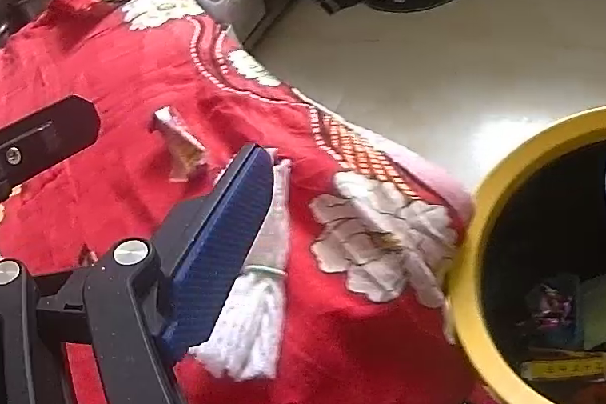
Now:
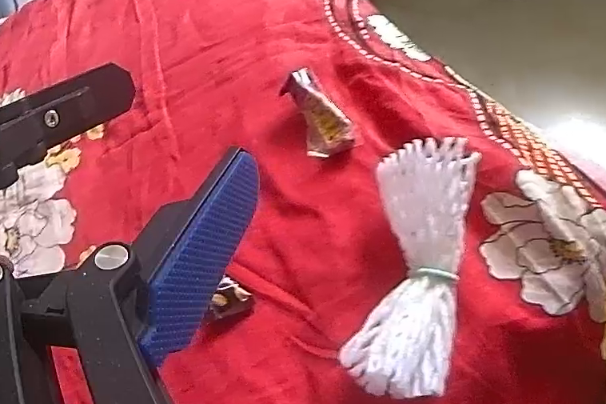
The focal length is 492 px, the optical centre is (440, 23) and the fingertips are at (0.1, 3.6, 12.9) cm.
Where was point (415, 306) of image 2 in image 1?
[242, 298]
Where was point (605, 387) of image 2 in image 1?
[465, 372]
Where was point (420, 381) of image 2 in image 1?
[251, 364]
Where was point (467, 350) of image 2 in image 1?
[299, 337]
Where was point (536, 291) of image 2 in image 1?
[361, 281]
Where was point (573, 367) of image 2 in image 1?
[415, 352]
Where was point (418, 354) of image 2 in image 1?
[245, 340]
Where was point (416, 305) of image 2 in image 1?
[242, 297]
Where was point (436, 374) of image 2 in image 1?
[263, 357]
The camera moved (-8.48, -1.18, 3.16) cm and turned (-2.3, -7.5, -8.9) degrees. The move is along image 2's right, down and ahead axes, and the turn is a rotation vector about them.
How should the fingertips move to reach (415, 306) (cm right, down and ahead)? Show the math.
Same point in image 1: (242, 298)
Lens distortion: too large to triangulate
Depth by eye ≈ 20.4 cm
Right of the camera ≈ -1.2 cm
Down from the camera ≈ 13.3 cm
From the fingertips = (right, down, depth) - fingertips = (-1.2, 13.3, 20.4) - (0.1, 3.6, 12.9) = (-1.3, 9.7, 7.5) cm
If I closed now, would that point be between the fingertips? no
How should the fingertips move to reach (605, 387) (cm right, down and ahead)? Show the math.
Same point in image 1: (465, 372)
Lens distortion: too large to triangulate
Depth by eye ≈ 22.8 cm
Right of the camera ≈ 10.2 cm
Down from the camera ≈ 22.4 cm
From the fingertips = (right, down, depth) - fingertips = (10.2, 22.4, 22.8) - (0.1, 3.6, 12.9) = (10.1, 18.8, 9.9) cm
If I closed now, would that point be between the fingertips? no
